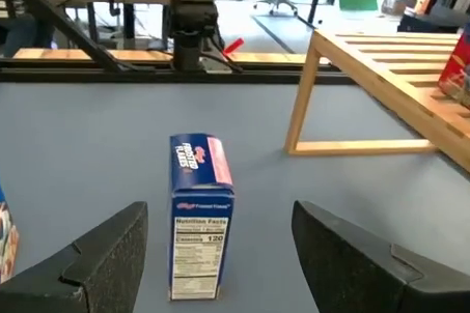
Query: Estimate the mid-table box at pixel (196, 216)'s real width, not how big it looks in the image. No need to be exact.
Result: 41 millimetres
Query: The mid-table box at pixel (196, 216) length? No need to be exact.
Result: 139 millimetres
Query: Camera-to-mid-table box at pixel (196, 216) range? No need to be exact.
Result: 226 millimetres
